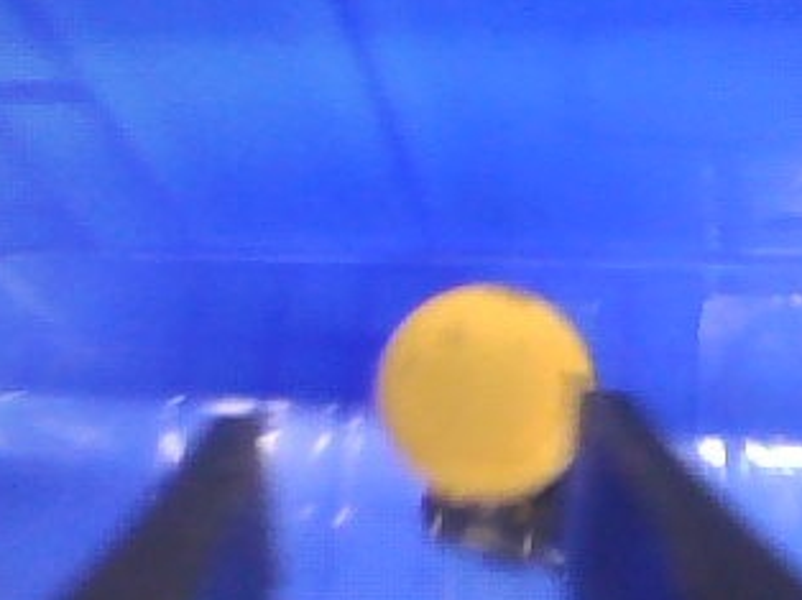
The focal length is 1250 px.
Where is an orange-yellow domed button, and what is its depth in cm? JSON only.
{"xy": [484, 371], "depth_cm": 21.2}
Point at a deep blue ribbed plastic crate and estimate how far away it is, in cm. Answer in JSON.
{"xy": [57, 80], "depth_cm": 24.8}
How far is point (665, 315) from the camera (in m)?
0.285
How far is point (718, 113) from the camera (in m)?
0.231
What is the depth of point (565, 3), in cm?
20.9
